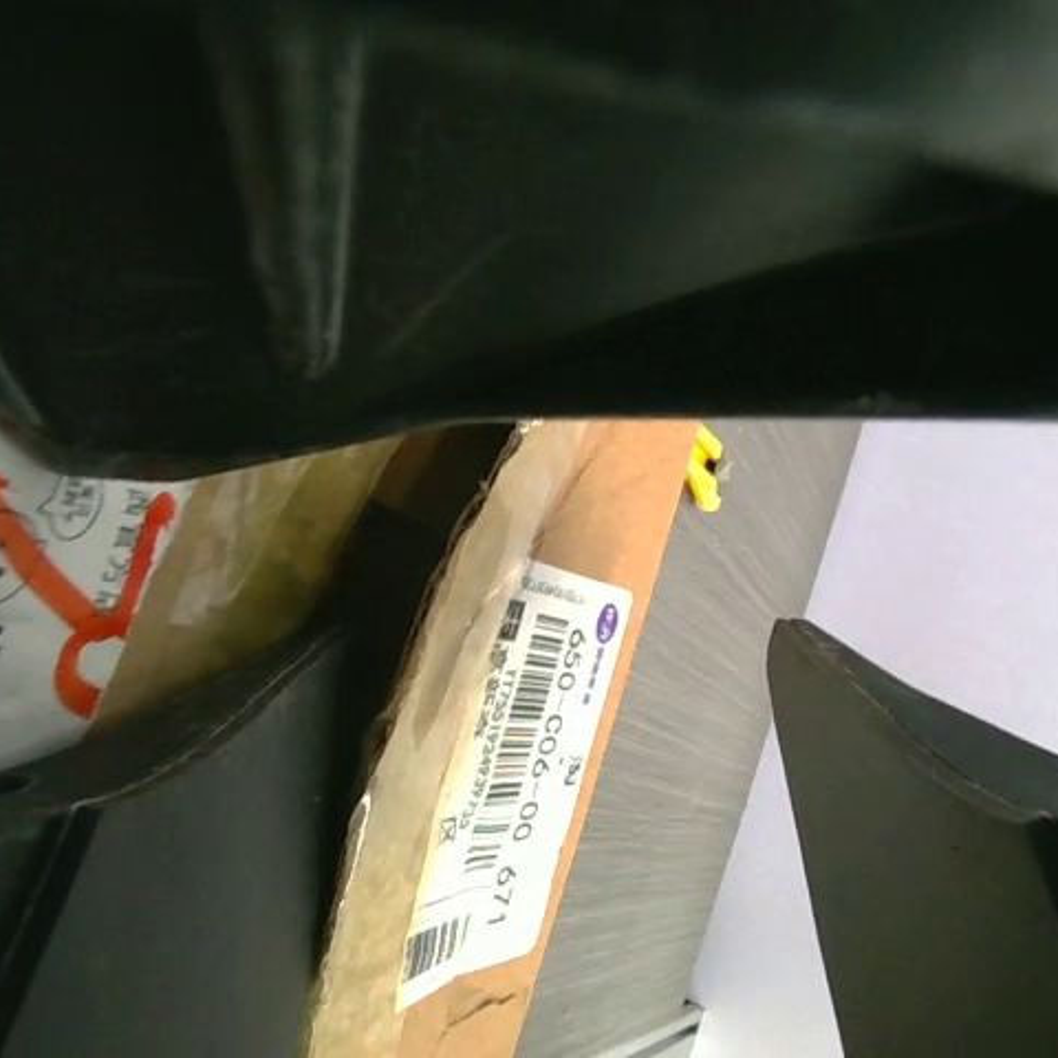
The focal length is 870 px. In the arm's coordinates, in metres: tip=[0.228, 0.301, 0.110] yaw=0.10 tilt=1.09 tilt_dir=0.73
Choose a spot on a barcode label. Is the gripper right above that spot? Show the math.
Barcode label: pixel (439, 942)
Going straight down, the gripper lands at: (535, 622)
Gap right in the picture ≈ -0.026 m
Gap up in the picture ≈ -0.052 m
Picture right, in the arm's axes = (cos(yaw), sin(yaw)) = (cos(0.10), sin(0.10)) = (0.995, 0.100)
Picture up, in the arm's axes = (-sin(yaw), cos(yaw)) = (-0.100, 0.995)
Move = gap right · picture right + gap up · picture up = -0.026 · (0.995, 0.100) + (-0.052) · (-0.100, 0.995) = (-0.021, -0.054) m
Target = tip + move = (0.228, 0.301) + (-0.021, -0.054) = (0.207, 0.247) m
Distance to move = √((-0.021)² + (-0.054)²) = 0.058 m
Lined up (within 0.02 m)? 0.058 ≥ 0.02, so no
